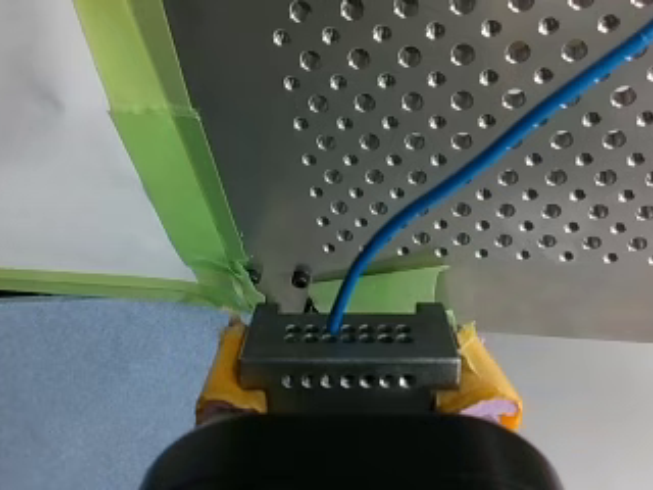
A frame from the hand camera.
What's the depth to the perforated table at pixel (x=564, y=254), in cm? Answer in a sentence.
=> The depth at the perforated table at pixel (x=564, y=254) is 31.1 cm.
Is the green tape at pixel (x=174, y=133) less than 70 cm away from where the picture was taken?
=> Yep
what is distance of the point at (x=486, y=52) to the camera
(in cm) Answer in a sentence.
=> Seen from the camera, the point at (x=486, y=52) lies at a depth of 23.8 cm.
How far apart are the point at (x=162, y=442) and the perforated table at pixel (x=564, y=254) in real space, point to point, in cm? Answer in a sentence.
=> The direct distance between the point at (x=162, y=442) and the perforated table at pixel (x=564, y=254) works out to 36.8 cm.
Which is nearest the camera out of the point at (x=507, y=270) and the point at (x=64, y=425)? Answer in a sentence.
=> Of the two, the point at (x=507, y=270) and the point at (x=64, y=425), the one nearest the camera is the point at (x=507, y=270).
